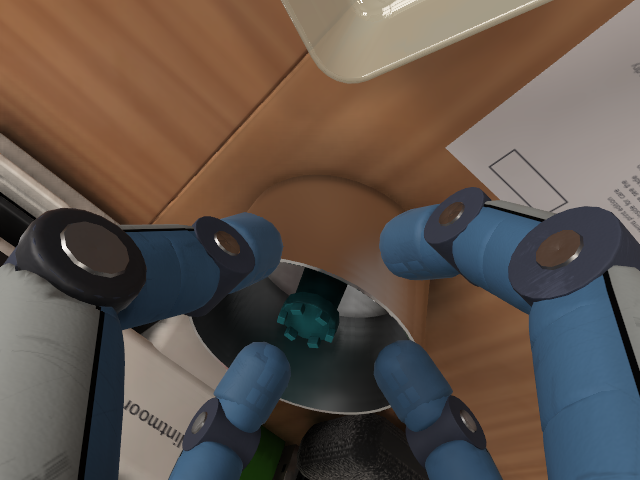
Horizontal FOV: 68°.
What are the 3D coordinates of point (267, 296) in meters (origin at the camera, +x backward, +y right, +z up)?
(-0.315, -0.035, -0.038)

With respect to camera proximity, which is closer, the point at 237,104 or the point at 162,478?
the point at 237,104

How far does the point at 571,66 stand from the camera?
0.183m

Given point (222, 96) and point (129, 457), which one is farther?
point (129, 457)

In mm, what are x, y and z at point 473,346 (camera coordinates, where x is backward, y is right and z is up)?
(-309, 100, -70)

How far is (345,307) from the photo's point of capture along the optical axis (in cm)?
31.8

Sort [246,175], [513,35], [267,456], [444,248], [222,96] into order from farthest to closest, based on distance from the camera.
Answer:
[267,456]
[246,175]
[222,96]
[513,35]
[444,248]

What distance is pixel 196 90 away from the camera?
0.241 m

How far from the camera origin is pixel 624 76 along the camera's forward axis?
0.591ft

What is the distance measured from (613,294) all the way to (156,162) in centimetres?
26.6

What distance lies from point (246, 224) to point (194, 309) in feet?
0.088

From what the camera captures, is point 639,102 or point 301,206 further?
point 301,206

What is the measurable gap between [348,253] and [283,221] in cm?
3.6

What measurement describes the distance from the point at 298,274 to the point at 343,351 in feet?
0.188

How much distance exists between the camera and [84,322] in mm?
60

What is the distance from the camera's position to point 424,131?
219 millimetres

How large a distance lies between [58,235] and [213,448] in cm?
8.2

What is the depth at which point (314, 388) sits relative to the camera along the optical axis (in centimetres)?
28.9

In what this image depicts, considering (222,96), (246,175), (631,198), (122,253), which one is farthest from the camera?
(246,175)

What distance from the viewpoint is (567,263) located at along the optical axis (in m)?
0.068

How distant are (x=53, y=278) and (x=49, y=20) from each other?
0.234m

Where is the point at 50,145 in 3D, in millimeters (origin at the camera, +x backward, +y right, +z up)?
(-300, -171, 60)

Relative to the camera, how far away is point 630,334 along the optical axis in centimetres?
5.4
